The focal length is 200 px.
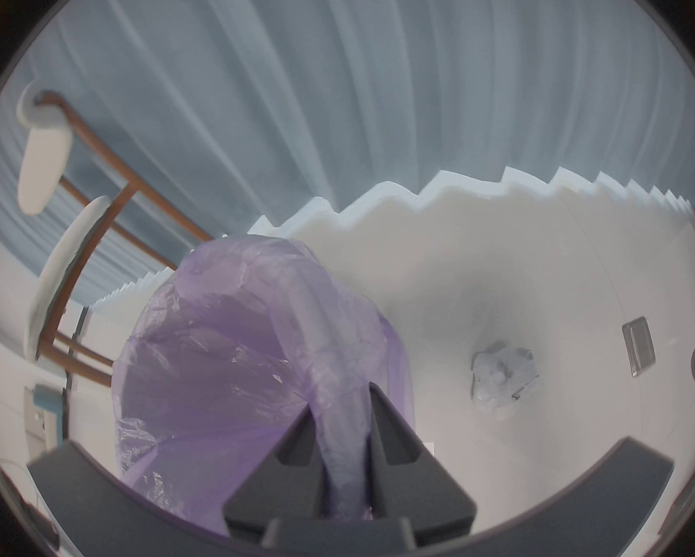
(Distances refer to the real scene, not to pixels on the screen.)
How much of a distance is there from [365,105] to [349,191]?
0.21 m

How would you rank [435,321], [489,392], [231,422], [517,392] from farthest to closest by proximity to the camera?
1. [435,321]
2. [489,392]
3. [517,392]
4. [231,422]

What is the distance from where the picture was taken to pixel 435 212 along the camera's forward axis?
1.537 ft

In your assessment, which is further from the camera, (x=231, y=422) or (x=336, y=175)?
(x=336, y=175)

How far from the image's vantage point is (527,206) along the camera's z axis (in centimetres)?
39.4

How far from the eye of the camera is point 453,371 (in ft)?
0.97

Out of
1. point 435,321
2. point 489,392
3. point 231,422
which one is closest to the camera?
point 231,422

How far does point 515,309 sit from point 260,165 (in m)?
0.63

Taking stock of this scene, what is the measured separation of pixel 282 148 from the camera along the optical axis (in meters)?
0.43

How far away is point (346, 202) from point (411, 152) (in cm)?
20.6

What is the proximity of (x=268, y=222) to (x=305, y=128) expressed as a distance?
33.7cm

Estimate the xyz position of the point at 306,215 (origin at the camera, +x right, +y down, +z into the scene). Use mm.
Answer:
(-124, -190, 590)

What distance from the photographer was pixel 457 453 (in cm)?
22.3

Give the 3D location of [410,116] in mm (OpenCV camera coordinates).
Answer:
(119, -314, 317)

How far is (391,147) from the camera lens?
41.6cm

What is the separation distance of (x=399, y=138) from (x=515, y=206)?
1.120ft

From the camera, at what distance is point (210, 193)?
0.48 meters

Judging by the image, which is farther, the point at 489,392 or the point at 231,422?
the point at 489,392

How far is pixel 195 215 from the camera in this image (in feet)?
1.60

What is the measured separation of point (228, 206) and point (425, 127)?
55.6 cm

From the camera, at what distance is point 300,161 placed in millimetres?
456

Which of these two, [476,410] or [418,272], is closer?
[476,410]

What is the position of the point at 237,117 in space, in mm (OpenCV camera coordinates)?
(-233, -340, 325)
